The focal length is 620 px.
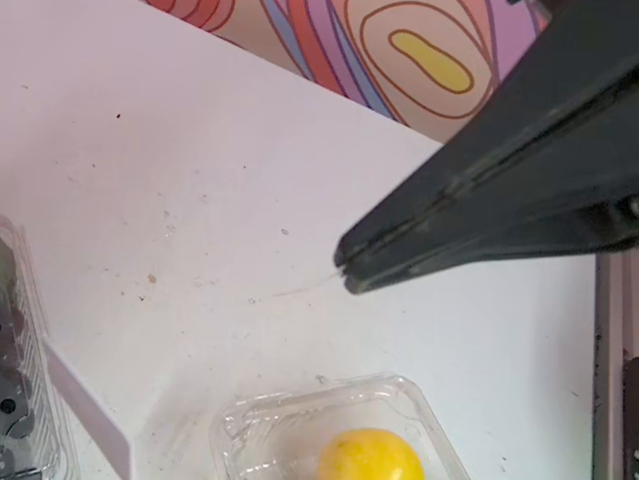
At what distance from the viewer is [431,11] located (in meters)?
0.672

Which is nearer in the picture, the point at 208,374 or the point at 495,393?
the point at 208,374

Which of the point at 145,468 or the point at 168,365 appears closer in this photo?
the point at 145,468

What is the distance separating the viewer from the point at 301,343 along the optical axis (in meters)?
0.467

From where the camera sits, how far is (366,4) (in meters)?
0.683

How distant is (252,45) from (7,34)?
29.4 cm

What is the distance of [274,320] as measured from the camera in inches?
18.49

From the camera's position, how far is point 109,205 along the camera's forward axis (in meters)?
0.477

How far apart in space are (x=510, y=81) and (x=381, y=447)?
0.265 meters

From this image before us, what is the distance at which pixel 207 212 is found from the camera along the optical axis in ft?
1.675

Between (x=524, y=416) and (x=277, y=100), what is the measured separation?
0.338m

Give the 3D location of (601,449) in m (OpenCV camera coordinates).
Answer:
(0.187, 0.137, 0.520)

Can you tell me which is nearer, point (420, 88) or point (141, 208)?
point (141, 208)

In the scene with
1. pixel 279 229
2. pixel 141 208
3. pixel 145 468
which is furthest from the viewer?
pixel 279 229

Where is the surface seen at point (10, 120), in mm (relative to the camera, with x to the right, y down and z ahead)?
(-269, -99, 493)

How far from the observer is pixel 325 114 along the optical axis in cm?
65.4

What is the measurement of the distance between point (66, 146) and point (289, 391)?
26.6 cm

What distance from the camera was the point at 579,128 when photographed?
13.8 cm

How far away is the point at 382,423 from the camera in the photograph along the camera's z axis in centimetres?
39.6

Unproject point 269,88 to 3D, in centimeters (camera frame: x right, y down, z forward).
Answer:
(-5.5, -14.8, 64.9)

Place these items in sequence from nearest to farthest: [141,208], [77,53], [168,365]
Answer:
1. [168,365]
2. [141,208]
3. [77,53]

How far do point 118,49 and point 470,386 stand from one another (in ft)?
1.410

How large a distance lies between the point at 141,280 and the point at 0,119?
197 millimetres
